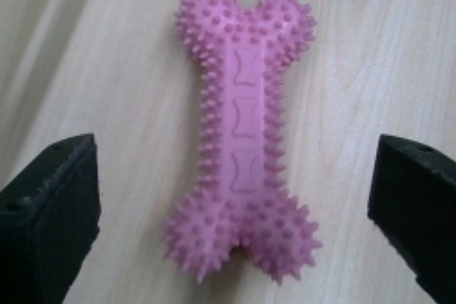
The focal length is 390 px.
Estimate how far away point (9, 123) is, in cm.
17.5
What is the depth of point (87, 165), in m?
0.092
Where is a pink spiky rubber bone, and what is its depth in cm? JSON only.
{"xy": [239, 210], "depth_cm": 14.0}
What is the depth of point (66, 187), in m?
0.080
